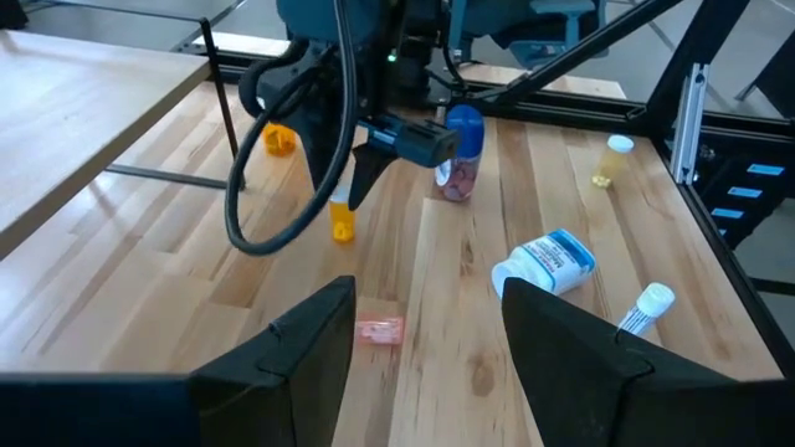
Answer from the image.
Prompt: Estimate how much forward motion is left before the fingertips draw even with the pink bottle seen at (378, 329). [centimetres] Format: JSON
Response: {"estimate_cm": 19.1}

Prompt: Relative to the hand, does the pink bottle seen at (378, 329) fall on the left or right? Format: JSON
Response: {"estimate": "left"}

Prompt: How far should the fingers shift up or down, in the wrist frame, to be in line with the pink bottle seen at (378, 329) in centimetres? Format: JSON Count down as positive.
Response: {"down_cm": 14.1}

